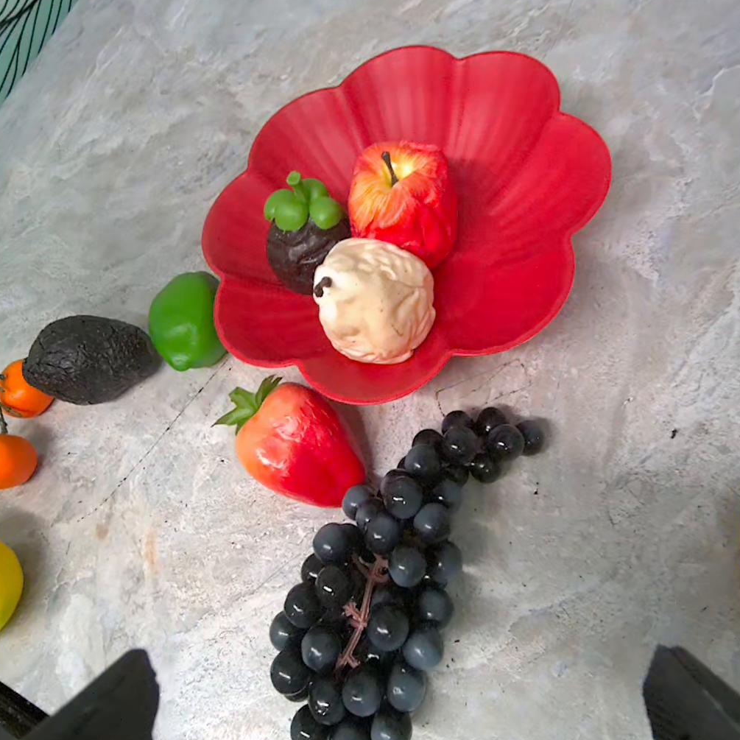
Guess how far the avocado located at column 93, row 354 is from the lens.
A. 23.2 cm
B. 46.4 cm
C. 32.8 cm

C

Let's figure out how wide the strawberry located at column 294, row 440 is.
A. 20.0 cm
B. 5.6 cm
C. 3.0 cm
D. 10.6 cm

B

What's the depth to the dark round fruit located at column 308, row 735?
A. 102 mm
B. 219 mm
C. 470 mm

B

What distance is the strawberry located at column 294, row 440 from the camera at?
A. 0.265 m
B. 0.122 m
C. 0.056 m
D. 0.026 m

A

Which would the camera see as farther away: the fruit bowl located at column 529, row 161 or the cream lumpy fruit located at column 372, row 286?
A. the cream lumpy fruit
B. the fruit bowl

B

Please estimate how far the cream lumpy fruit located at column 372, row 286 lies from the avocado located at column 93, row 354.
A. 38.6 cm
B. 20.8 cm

B

